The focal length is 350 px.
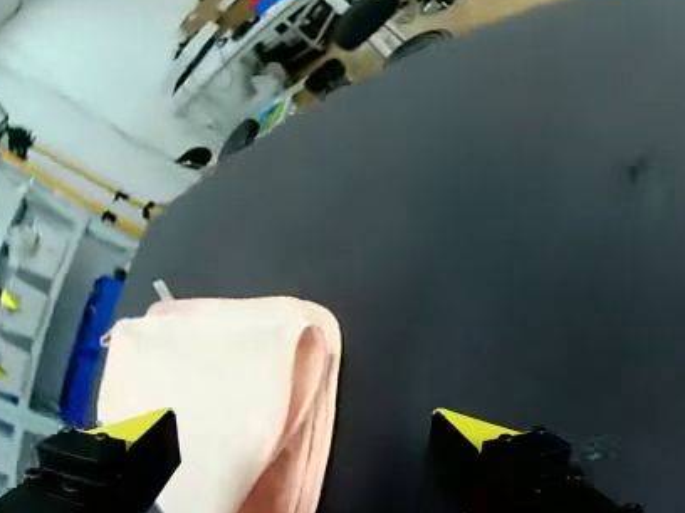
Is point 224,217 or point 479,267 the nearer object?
point 479,267

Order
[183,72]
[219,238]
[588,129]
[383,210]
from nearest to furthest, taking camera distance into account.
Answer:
1. [588,129]
2. [383,210]
3. [219,238]
4. [183,72]

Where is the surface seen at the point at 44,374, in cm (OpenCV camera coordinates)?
(-200.2, 74.8, 165.7)

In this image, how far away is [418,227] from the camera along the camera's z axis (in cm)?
20.1

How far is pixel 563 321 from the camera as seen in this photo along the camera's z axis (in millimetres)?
122

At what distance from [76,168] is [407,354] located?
2470 millimetres

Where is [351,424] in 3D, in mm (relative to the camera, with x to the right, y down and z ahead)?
(6, 86, 167)

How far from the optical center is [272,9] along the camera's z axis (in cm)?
154.2

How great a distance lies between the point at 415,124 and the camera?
247 mm

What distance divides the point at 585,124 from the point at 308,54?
121.69 inches

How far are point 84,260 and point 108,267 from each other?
0.19 m

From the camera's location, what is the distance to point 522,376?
0.12m

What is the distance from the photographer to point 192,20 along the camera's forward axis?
231.2cm

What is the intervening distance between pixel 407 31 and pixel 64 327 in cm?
312.3

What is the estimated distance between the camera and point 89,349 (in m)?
1.61

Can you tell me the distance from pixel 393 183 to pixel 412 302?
91 mm

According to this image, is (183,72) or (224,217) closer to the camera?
(224,217)

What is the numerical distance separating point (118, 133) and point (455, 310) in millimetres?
2676

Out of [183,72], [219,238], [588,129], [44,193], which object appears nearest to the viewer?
[588,129]

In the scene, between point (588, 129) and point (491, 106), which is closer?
point (588, 129)

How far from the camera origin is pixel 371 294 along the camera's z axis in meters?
0.20

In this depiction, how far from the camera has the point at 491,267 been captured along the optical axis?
0.16m

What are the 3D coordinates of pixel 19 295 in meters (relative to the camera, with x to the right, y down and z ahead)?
(-1.845, 0.167, 1.395)
